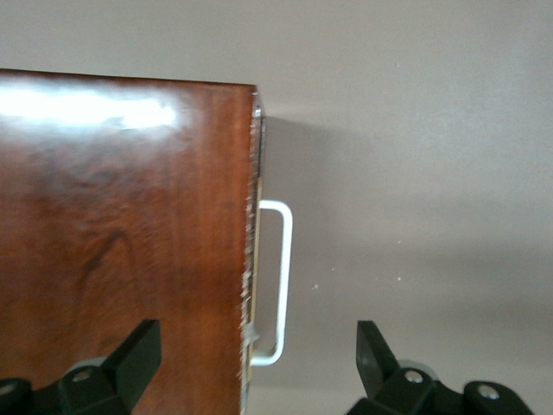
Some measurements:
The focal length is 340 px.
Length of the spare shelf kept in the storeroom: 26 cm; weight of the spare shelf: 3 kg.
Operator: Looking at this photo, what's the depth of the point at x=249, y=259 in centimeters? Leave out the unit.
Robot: 26.7
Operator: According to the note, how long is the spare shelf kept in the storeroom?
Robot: The spare shelf is 26 cm long.
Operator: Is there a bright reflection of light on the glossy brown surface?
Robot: Yes, a bright reflection shows near its top.
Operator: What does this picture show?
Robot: A glossy reddish-brown wooden box-like piece with a white handle on its side stands against a plain grey surface, with two black gripper fingers at the bottom of the view.
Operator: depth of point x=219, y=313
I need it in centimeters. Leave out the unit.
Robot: 26.8
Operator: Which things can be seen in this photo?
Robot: A glossy brown wooden piece, a white handle, a grey surface and two black gripper fingers are in view.
